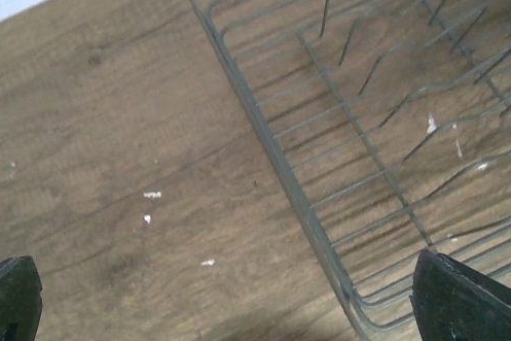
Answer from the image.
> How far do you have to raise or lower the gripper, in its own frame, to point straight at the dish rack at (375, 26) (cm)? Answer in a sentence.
In end-effector coordinates, the vertical delta from the gripper's pointing axis to the dish rack is 0.7 cm up.
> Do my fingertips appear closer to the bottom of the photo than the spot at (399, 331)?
No.
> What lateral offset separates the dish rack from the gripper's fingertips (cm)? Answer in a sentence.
Measured sideways from the fingers, the position of the dish rack is 13.5 cm to the right.
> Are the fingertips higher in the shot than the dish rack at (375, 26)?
No.
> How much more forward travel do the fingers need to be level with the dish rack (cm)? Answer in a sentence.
Measured along the approach axis, the fingertips are short of the dish rack by 29.3 cm.
